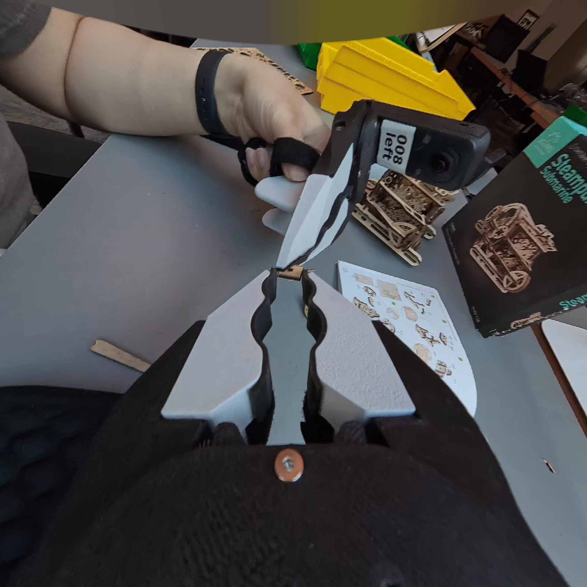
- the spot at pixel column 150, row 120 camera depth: 266 millimetres.
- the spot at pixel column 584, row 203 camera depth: 233 millimetres.
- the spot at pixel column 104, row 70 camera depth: 243 millimetres.
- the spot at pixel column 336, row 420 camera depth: 72 millimetres.
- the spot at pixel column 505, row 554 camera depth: 40 millimetres.
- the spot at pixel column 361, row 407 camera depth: 65 millimetres.
